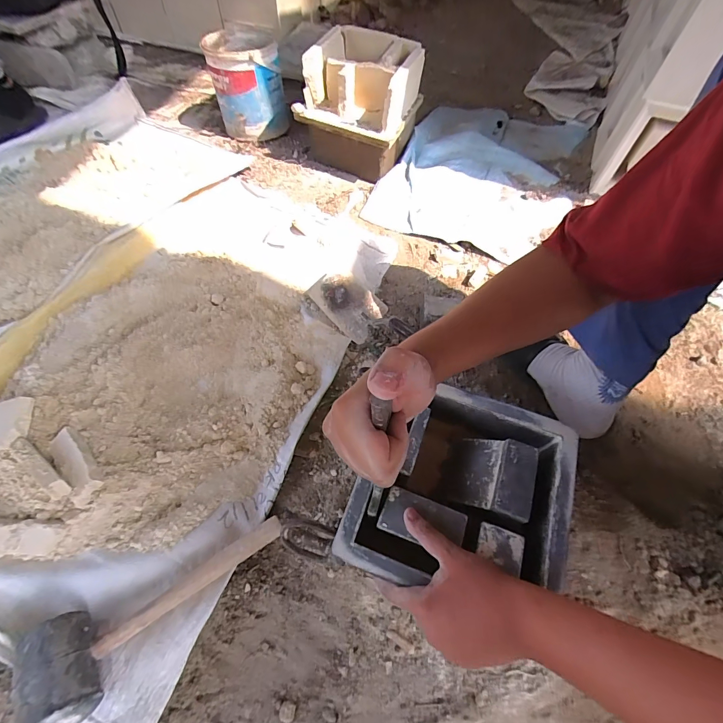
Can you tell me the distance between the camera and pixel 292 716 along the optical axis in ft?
1.346

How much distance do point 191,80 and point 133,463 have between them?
49.01 inches

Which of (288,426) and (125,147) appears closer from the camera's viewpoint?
(288,426)

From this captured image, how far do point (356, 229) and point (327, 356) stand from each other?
340mm

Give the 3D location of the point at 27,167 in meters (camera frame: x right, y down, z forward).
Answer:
(-0.789, -0.460, 0.862)

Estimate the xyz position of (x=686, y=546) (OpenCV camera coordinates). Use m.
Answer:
(0.454, 0.258, 0.489)

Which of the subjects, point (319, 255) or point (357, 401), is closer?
point (357, 401)

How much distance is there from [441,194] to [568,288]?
65.0 cm

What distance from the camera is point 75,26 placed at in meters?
0.959

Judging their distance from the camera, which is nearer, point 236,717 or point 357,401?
point 357,401

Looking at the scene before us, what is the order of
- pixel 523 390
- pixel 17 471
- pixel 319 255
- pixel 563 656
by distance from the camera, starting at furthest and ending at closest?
pixel 319 255 → pixel 523 390 → pixel 17 471 → pixel 563 656

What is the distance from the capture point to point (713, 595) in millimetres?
454

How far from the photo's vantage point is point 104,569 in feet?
1.464

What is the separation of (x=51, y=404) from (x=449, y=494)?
0.563m

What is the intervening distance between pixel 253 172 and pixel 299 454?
2.361 feet

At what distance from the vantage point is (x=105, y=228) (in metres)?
0.740

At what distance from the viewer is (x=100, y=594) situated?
1.443 feet

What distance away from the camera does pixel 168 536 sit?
1.527ft

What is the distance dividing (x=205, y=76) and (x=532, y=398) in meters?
1.355

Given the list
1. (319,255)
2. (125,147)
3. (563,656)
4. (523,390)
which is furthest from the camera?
(125,147)

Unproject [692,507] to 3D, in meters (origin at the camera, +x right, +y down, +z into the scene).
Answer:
(0.488, 0.215, 0.516)

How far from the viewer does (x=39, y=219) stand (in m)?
0.735

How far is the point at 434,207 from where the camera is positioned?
2.816 feet
